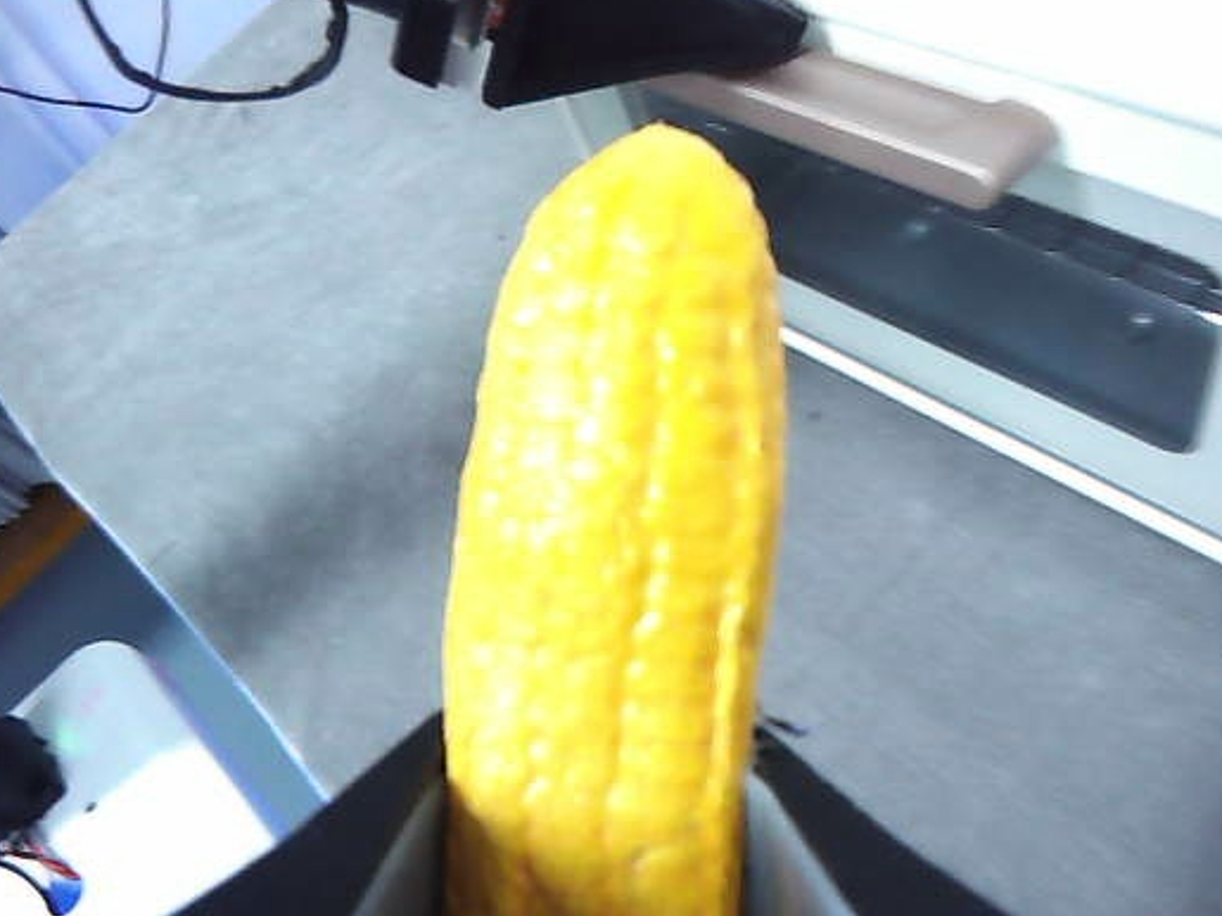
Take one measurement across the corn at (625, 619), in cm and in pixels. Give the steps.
Real size ≈ 3.2 cm
Endpoints: (446, 611), (766, 627)
Size in the image = √((766 − 446)² + (627 − 611)²) = 320 px
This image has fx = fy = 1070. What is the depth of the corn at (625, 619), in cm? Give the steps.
Distance = focal length × real size / size in the image = 1070 × 3.2 / 320 = 10.7 cm
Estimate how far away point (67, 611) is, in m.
1.60
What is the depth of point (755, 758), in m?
0.12
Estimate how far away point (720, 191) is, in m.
0.10
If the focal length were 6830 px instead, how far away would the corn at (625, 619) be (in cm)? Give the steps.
Distance = focal length × real size / size in the image = 6830 × 3.2 / 320 = 68.3 cm
